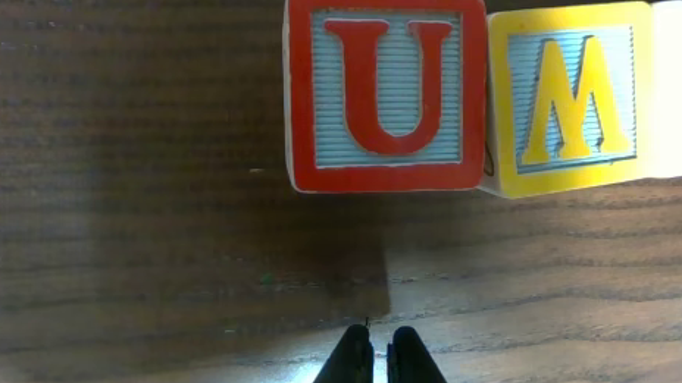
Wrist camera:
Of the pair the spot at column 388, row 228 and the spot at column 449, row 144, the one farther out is the spot at column 388, row 228.
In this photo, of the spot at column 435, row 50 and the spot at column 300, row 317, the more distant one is the spot at column 300, row 317.
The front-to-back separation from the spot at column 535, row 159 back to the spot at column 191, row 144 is 2.1 centimetres.
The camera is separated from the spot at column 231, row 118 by 9.8 centimetres.
